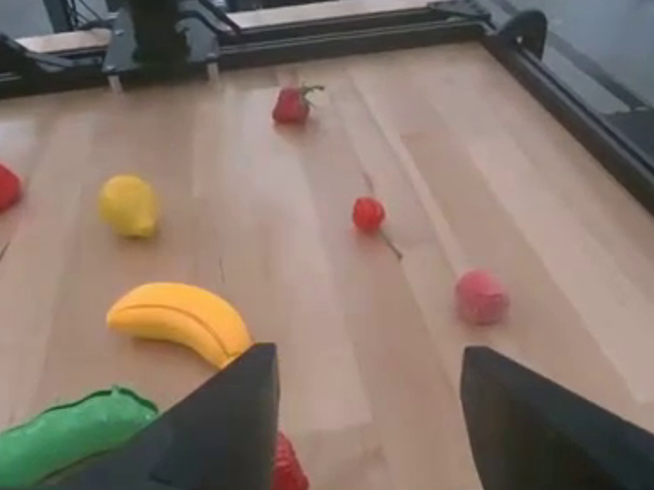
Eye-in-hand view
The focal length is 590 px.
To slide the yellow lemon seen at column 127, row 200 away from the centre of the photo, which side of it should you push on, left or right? right
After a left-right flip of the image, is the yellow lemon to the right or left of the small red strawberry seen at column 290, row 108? right
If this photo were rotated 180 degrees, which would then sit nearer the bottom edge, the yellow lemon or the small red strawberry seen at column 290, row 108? the small red strawberry
